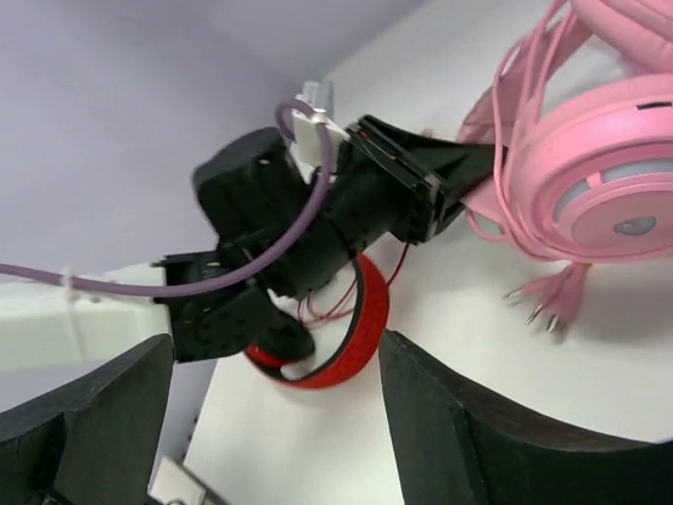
Prompt: Say how far the tool tip is from the ear cup at (637,18). Give it in inches.
Response: 8.0 inches

